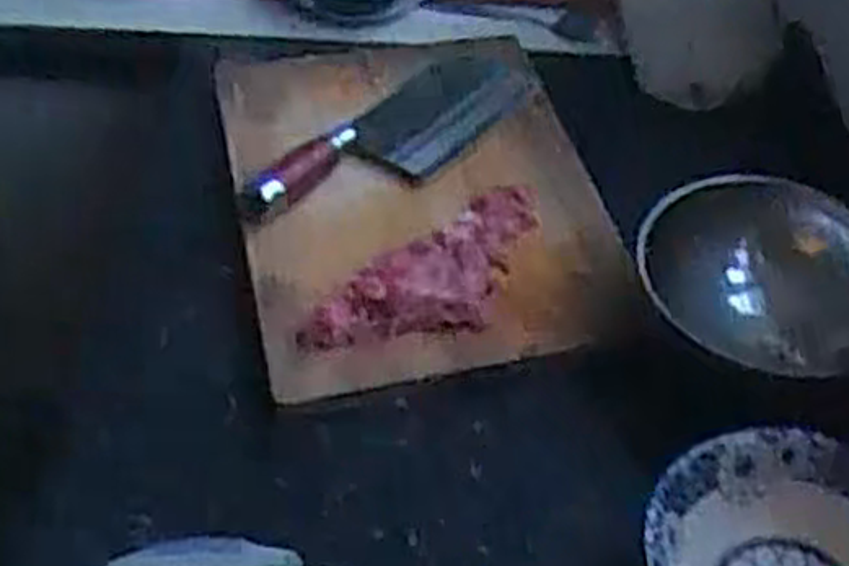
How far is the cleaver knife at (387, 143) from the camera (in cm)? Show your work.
Edges: (248, 223), (517, 57)
Actual size across the line of sight ≈ 23.9 cm
Size in the image = √((517 − 248)² + (223 − 57)²) = 316 px
Focal length ≈ 1170 px
Distance from the camera = focal length × actual size ÷ size in the image = 1170 × 23.9 ÷ 316 = 88.5 cm
